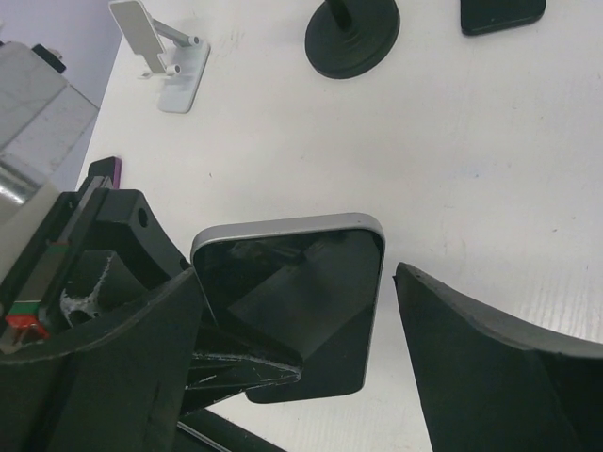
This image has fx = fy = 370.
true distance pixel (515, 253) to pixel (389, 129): 17.1 centimetres.
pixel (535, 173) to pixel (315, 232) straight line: 27.4 centimetres.
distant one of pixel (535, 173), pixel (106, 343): Pixel (535, 173).
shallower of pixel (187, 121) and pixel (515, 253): Pixel (515, 253).
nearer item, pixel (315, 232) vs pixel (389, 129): Pixel (315, 232).
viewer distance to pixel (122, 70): 62.5 centimetres.
